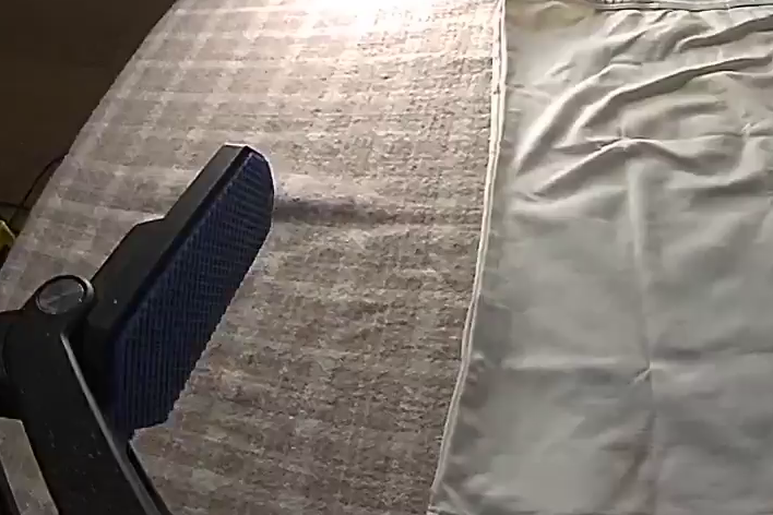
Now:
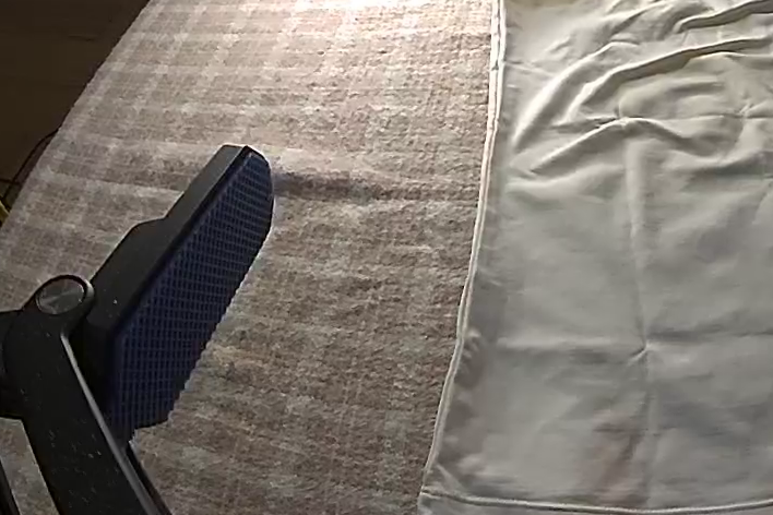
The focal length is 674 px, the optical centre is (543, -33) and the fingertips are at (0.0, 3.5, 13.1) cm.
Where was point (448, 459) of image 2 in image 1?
[455, 479]
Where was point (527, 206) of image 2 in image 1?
[531, 229]
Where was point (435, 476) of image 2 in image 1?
[442, 496]
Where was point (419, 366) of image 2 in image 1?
[425, 387]
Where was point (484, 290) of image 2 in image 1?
[488, 313]
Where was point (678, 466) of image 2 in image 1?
[684, 483]
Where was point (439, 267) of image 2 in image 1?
[444, 291]
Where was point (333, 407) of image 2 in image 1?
[341, 429]
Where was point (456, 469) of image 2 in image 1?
[464, 489]
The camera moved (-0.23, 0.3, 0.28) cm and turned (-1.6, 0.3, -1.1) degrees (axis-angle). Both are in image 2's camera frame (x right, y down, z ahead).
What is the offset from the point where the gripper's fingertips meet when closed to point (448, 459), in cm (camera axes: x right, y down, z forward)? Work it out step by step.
In image 1: (455, 479)
Lens distortion: too large to triangulate
Depth ~ 22.0 cm
Right of the camera ~ -3.9 cm
Down from the camera ~ 20.2 cm
From the fingertips = (right, down, depth) - fingertips = (-3.9, 20.2, 22.0) - (0.0, 3.5, 13.1) = (-3.9, 16.7, 8.9) cm
Between the fingers? no
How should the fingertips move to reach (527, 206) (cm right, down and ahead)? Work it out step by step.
In image 1: (531, 229)
Lens distortion: small
Without the rotation = (531, 229) rotated by (1.6, -0.3, 1.1) degrees = (523, 207)
Shift in x = 523 - 527 = -4 px, too small to triangulate
Depth ~ 33.9 cm
Right of the camera ~ -0.8 cm
Down from the camera ~ 12.6 cm
From the fingertips = (right, down, depth) - fingertips = (-0.8, 12.6, 33.9) - (0.0, 3.5, 13.1) = (-0.8, 9.1, 20.8) cm
Between the fingers? no
